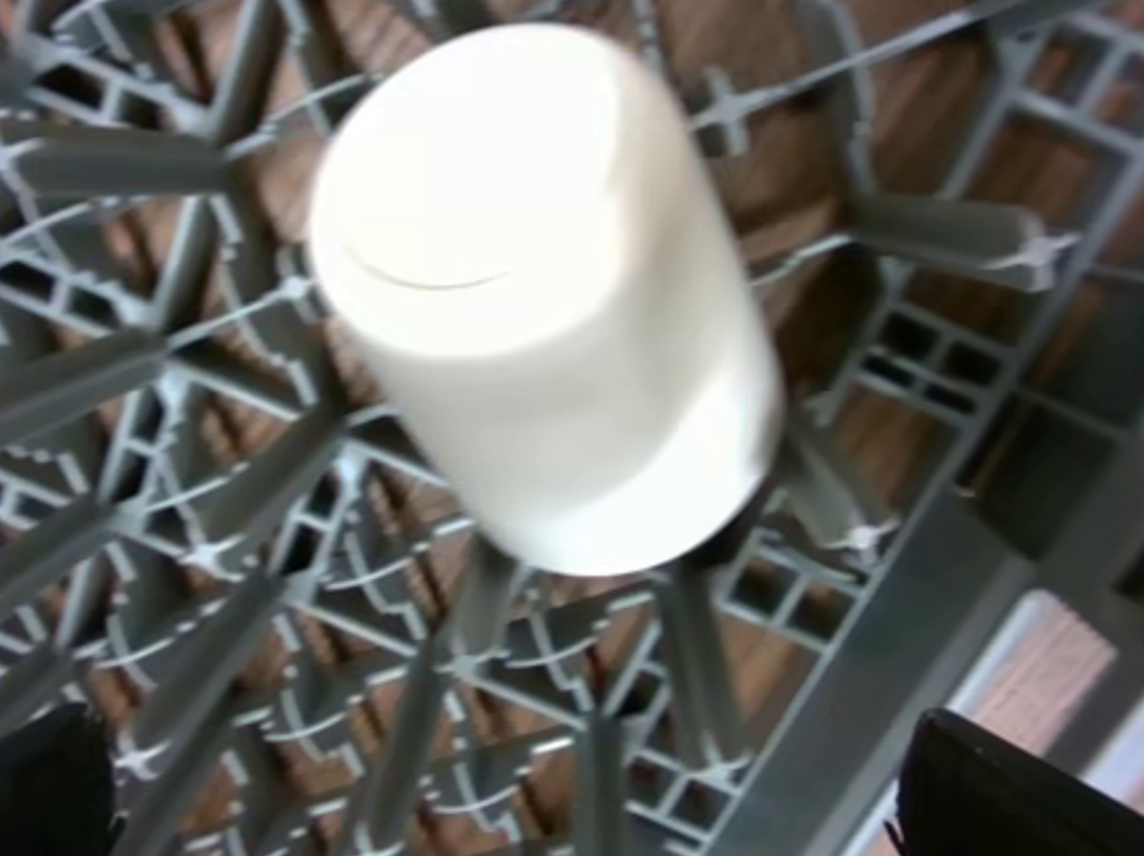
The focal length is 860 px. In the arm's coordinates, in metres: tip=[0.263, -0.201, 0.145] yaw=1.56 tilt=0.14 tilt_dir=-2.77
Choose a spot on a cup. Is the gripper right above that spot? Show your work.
Cup: pixel (550, 302)
Going straight down, the gripper lands at: (533, 413)
Offset right in the image ≈ 0.005 m
Offset up in the image ≈ 0.045 m
Image right, in the arm's axes = (cos(yaw), sin(yaw)) = (cos(1.56), sin(1.56)) = (0.011, 1.000)
Image up, in the arm's axes = (-sin(yaw), cos(yaw)) = (-1.000, 0.011)
Move = offset right * image right + offset up * image up = 0.005 * (0.011, 1.000) + 0.045 * (-1.000, 0.011) = (-0.045, 0.005) m
Target = tip + move = (0.263, -0.201) + (-0.045, 0.005) = (0.218, -0.196) m
Length of the move = sqrt((-0.045)^2 + 0.005^2) = 0.045 m
Lined up (within 0.02 m)? 0.045 >= 0.02, so no
